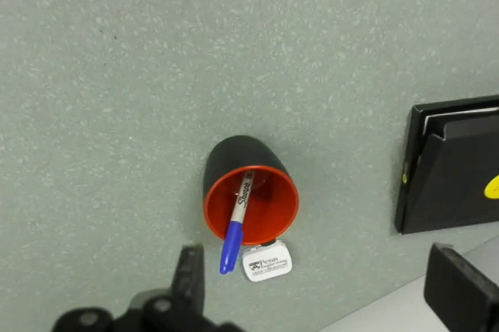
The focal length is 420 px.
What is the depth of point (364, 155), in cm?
47.3
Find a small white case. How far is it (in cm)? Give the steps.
Position in the image: (267, 261)
Edge pixels: (243, 268), (290, 253)
Span in pixels = sqrt((290 - 243)^2 + (268 - 253)^2) = 49 px
True span: about 6.1 cm
Depth = focal length * true span / span in pixels = 420 * 6.1 / 49 = 52.3 cm
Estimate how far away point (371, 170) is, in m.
0.486
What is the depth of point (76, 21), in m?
0.366
